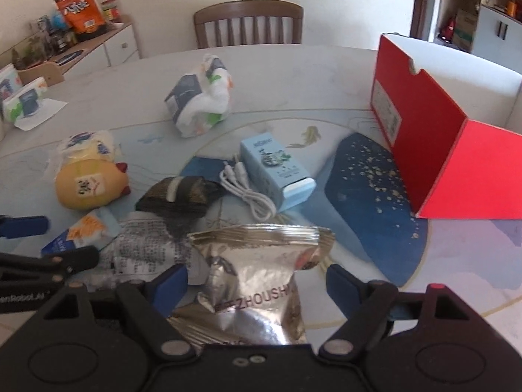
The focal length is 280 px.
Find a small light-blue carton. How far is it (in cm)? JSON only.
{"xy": [275, 173], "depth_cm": 21.9}
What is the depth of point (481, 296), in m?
0.17
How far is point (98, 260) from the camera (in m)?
0.19
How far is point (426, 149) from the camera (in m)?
0.20
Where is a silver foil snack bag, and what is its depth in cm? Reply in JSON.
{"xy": [248, 299], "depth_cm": 12.9}
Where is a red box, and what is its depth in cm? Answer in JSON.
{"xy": [473, 136], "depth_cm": 14.7}
